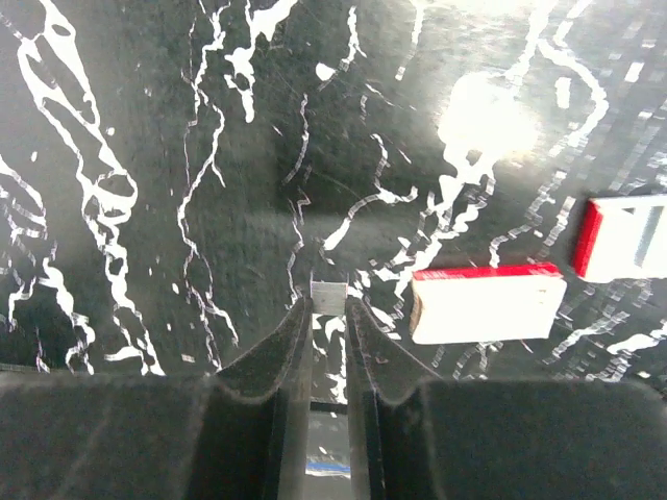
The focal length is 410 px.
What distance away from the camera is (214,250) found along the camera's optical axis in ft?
0.658

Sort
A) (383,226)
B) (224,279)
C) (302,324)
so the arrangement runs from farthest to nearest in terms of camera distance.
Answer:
(224,279) → (383,226) → (302,324)

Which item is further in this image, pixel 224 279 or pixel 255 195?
pixel 224 279

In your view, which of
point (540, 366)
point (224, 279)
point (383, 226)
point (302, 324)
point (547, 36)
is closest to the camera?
point (302, 324)

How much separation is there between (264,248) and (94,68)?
100 millimetres

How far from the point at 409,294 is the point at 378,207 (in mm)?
53

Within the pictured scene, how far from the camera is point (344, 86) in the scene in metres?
0.156

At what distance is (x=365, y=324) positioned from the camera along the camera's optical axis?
11.5 centimetres

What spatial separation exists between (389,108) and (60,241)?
0.170 m

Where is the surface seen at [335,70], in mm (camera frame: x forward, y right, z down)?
(153, 0, -69)

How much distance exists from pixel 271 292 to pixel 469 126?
12.3 centimetres

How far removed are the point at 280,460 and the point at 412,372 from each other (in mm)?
33

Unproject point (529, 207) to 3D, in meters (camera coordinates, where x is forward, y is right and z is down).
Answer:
(0.181, 0.087, -0.021)

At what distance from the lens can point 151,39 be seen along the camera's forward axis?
0.149 meters

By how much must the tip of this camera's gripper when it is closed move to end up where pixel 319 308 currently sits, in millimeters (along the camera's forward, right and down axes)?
(-2, -4, 0)

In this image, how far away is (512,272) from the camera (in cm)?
19.4

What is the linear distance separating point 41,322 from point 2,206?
76 millimetres

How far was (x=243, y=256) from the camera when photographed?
7.96 inches

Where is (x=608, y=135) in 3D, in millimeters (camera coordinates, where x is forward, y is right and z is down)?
(162, 110, -47)

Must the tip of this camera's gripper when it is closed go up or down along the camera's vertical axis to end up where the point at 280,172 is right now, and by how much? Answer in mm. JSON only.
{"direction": "up", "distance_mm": 55}

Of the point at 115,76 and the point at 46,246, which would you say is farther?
the point at 46,246

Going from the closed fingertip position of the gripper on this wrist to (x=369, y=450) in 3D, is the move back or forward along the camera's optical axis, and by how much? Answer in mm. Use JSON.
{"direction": "back", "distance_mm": 94}

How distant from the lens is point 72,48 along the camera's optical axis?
0.152 metres

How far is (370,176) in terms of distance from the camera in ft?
0.577

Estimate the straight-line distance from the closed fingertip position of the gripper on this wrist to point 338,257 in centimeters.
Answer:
5.5

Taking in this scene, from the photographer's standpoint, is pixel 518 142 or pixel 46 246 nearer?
pixel 518 142

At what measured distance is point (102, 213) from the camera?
7.52 inches
